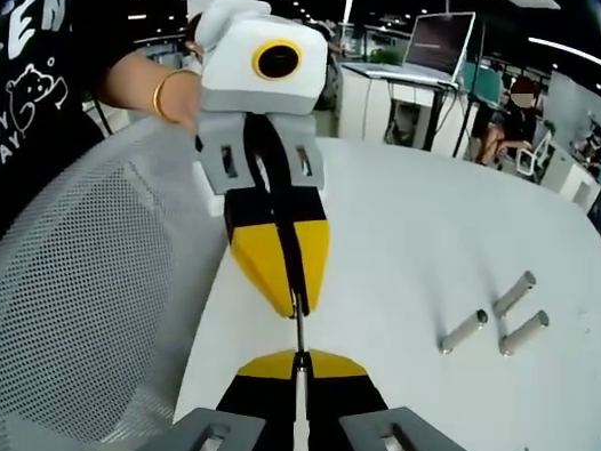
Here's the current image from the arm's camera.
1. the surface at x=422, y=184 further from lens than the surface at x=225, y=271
yes
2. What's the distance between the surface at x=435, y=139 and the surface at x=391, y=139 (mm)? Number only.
502
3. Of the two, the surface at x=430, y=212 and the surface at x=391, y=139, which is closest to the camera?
surface at x=430, y=212
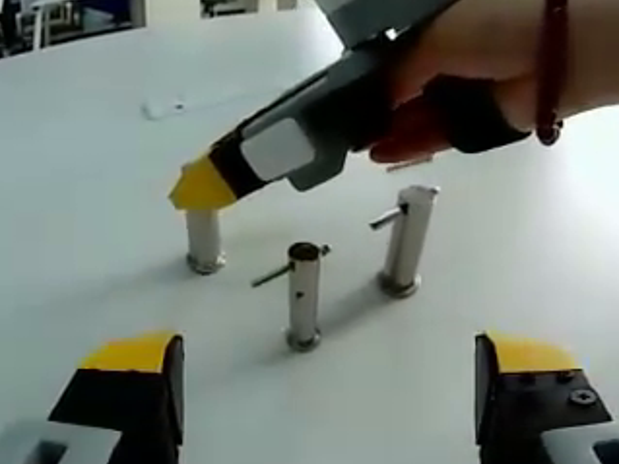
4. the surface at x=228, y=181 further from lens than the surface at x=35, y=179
no
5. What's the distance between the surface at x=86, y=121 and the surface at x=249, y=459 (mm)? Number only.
420
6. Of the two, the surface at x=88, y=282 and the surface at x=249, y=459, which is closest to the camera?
surface at x=249, y=459
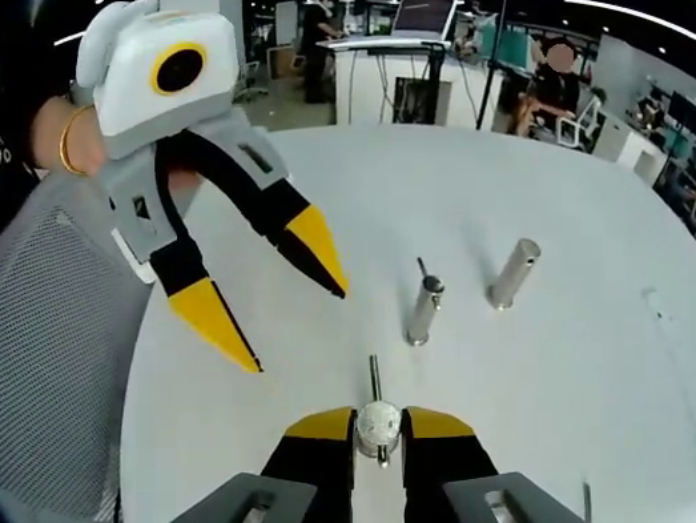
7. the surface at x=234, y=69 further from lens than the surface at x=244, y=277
no
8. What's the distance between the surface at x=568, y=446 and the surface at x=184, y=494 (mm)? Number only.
275
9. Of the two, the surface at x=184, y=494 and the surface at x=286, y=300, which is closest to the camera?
surface at x=184, y=494
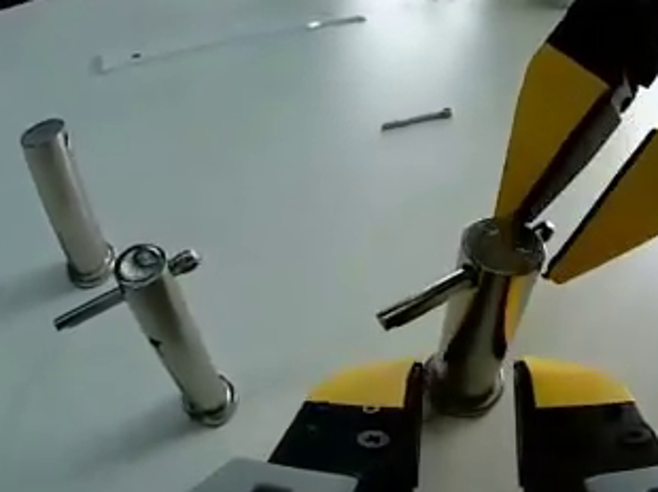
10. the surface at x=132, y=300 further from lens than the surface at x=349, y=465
yes
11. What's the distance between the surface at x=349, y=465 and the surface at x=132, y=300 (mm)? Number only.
57
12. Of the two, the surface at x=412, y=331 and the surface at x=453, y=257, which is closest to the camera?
surface at x=412, y=331
